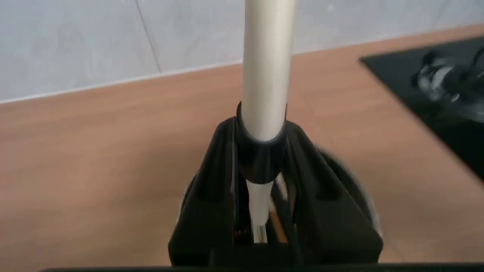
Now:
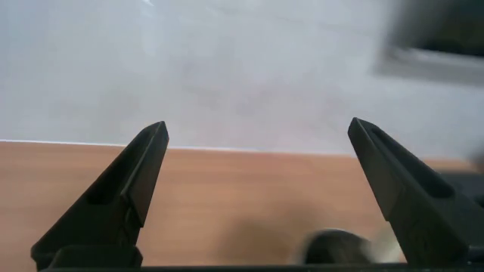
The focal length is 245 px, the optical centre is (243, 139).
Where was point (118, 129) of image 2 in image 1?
[21, 68]
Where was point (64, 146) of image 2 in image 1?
out of view
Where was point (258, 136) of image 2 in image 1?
[202, 35]
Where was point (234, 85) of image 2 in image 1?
out of view
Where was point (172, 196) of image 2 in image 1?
[98, 133]
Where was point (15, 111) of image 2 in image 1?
out of view
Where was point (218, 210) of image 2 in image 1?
[157, 137]
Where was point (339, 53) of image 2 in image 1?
out of view
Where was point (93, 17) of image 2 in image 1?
out of view
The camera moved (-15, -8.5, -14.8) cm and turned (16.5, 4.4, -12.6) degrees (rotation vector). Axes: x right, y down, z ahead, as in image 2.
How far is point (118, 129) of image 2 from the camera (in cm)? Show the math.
Match in image 1: (21, 68)
Lens distortion: too large to triangulate
Depth ~ 66.2 cm
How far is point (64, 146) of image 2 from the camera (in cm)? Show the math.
Match in image 1: out of view, so can't triangulate
Depth ~ 62.6 cm
